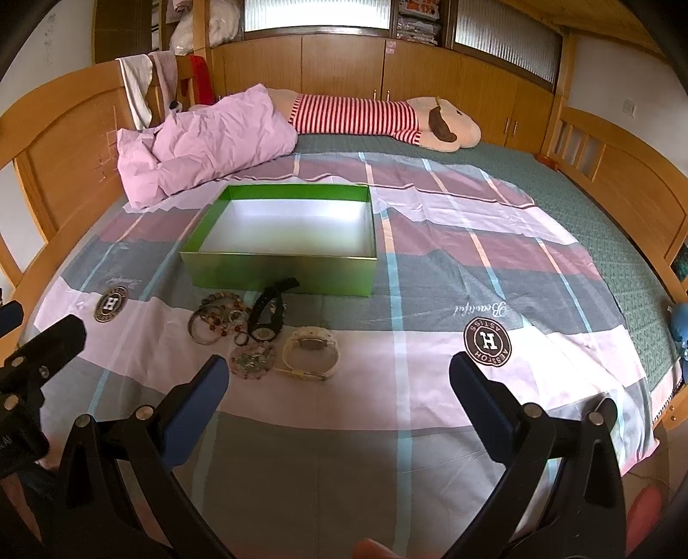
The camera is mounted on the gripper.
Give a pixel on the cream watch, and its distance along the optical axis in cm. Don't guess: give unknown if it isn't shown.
(x=310, y=348), 31.5 cm
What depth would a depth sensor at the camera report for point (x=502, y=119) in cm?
105.6
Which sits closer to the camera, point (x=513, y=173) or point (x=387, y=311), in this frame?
point (x=387, y=311)
